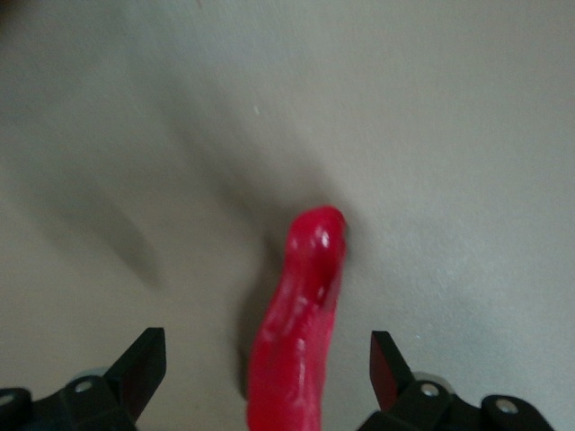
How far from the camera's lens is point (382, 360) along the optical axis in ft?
0.432

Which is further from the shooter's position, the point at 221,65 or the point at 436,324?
the point at 436,324

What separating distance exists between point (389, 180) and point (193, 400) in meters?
0.169

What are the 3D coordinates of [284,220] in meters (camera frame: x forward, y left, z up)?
(0.175, 0.003, -0.001)

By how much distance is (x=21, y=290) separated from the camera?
189 millimetres

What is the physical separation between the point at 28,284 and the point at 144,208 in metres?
0.081

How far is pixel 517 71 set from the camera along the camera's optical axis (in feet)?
0.504

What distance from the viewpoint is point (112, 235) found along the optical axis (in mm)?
179

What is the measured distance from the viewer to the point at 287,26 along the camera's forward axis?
0.152 meters

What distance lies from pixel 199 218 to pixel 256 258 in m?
0.036

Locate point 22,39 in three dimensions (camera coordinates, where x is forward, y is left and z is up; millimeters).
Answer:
(156, 121, 81)

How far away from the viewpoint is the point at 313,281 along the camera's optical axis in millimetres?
153

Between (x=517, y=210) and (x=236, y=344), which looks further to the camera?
(x=236, y=344)

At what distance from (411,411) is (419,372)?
0.112 metres

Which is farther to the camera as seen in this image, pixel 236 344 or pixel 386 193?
pixel 236 344

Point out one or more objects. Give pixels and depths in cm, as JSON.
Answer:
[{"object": "chili", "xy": [301, 331], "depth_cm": 15.3}]

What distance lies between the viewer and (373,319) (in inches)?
7.40

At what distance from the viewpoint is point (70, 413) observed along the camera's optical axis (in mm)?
91
